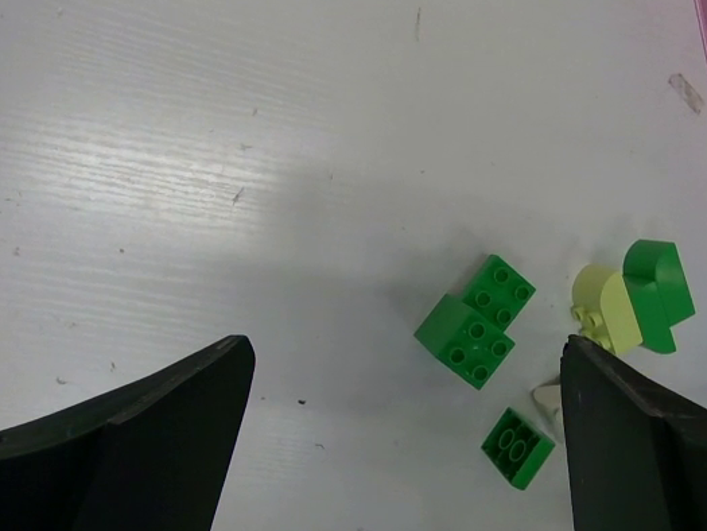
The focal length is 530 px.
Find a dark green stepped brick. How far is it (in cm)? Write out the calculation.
Position in the image: (455, 333)
Endpoints: (444, 364), (482, 317)
Size in the image = √((482 - 444)² + (364 - 317)²) = 60 px
Real size ≈ 3.0 cm
Depth = focal length × real size / size in the image = 530 × 3.0 / 60 = 26.5 cm
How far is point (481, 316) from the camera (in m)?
0.268
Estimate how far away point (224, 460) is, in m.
0.131
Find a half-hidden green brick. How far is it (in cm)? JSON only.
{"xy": [497, 293], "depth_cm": 28.7}
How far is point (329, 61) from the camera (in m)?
0.277
